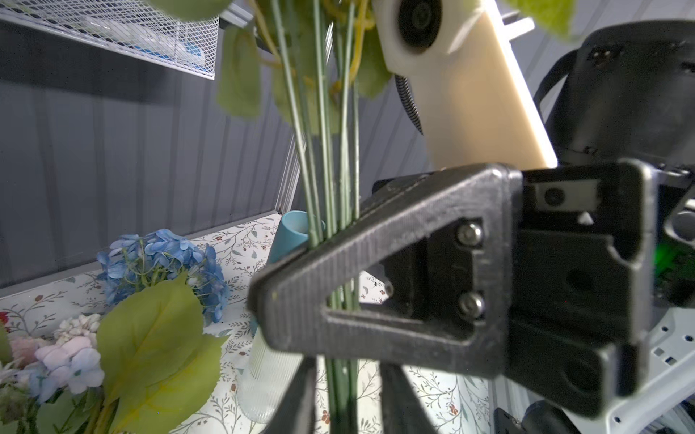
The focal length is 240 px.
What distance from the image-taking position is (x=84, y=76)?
0.347 m

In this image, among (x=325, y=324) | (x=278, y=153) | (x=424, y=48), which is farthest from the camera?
(x=278, y=153)

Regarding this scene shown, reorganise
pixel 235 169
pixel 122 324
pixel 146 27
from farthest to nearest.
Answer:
pixel 235 169
pixel 146 27
pixel 122 324

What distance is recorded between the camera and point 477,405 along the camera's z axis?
465mm

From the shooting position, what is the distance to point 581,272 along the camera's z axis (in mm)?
73

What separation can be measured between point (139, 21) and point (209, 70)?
0.273 feet

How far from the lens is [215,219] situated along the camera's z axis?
2.185 ft

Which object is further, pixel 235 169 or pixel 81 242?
pixel 235 169

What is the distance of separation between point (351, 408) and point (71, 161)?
539mm

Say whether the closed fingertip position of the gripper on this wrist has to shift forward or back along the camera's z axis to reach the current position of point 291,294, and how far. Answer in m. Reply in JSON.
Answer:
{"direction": "back", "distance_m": 0.035}

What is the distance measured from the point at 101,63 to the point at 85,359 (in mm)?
374

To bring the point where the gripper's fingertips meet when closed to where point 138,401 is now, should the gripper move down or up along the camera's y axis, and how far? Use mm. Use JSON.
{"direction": "down", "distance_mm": 133}

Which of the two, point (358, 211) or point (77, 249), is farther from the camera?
point (77, 249)

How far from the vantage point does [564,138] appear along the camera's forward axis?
0.420 ft

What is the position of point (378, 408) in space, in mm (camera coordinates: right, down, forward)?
(50, 291, 395)

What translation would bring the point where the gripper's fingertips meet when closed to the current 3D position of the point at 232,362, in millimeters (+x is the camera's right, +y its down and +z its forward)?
(-178, 160, 282)

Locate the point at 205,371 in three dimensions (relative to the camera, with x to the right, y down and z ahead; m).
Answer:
(-0.187, 0.189, 0.319)

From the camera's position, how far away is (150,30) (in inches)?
12.15

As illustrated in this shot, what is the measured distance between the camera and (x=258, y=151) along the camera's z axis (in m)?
0.685

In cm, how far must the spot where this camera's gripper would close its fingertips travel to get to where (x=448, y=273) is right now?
4.9

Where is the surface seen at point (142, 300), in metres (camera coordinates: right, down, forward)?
(-0.250, 0.094, 0.295)

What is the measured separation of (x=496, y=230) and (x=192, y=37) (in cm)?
44.0

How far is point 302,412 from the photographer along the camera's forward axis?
2.49 inches

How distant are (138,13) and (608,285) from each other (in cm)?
47.3

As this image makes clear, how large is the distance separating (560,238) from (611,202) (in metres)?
0.015

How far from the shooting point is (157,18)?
1.012ft

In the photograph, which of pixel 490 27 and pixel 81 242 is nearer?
pixel 490 27
